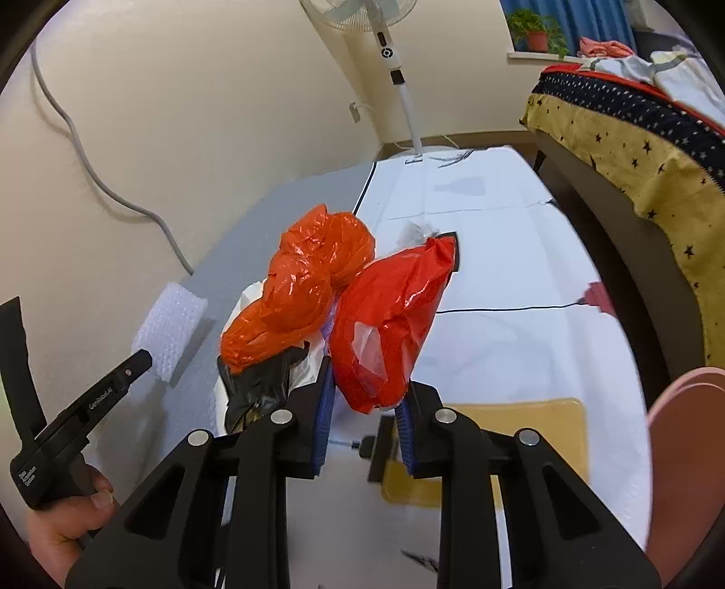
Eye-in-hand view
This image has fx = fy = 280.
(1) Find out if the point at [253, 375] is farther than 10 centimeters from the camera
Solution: yes
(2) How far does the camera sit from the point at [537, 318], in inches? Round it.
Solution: 6 inches
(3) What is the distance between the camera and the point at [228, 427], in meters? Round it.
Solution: 0.14 meters
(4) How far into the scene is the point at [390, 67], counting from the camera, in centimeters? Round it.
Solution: 82 centimeters
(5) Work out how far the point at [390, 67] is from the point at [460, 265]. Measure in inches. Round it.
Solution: 43 inches
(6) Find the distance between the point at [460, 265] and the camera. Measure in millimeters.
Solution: 212 millimeters
